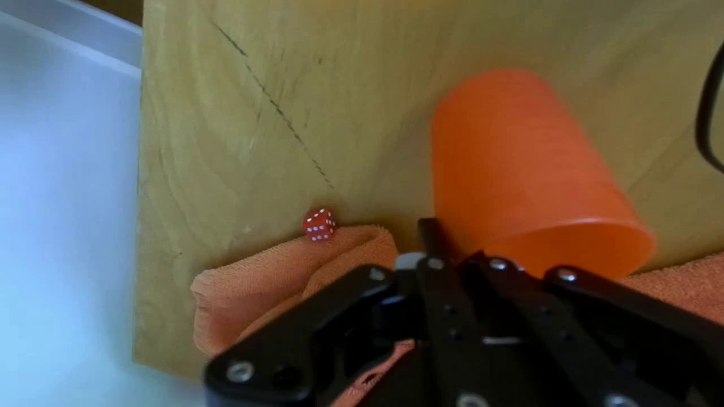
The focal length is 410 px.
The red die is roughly 20 mm across.
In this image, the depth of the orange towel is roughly 291 mm.
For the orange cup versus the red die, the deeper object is the red die.
